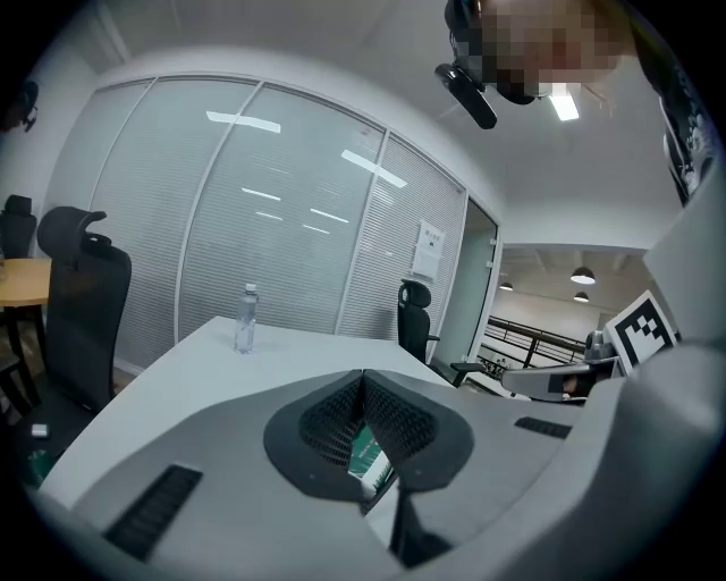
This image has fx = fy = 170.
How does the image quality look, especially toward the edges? The scene is brightly lit and fairly clear, but the fisheye lens bends it and the corners go black.
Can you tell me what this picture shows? A wide-angle view from a gripper over a white table with a clear bottle on it, in an office with black chairs and glass partition walls.
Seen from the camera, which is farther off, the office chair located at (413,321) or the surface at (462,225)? The surface at (462,225), it's more distant.
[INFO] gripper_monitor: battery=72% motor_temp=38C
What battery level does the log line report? 72%
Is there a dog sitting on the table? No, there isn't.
